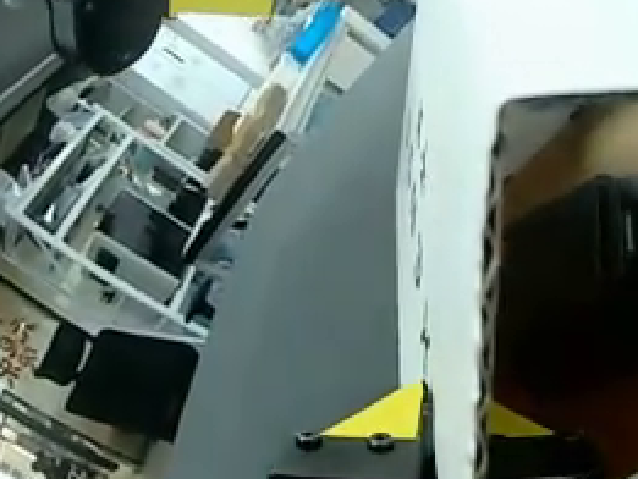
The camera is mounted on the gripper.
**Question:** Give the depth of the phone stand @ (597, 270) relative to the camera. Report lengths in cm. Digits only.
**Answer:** 16.5

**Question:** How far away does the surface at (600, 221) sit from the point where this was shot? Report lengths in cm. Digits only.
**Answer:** 17.4

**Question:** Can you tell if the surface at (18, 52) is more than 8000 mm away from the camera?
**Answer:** No.

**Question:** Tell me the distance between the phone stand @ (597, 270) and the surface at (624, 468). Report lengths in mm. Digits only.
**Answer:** 73

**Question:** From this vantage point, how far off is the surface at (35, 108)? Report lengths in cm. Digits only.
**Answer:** 401.9

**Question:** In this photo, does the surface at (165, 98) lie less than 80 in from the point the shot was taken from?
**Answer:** No.

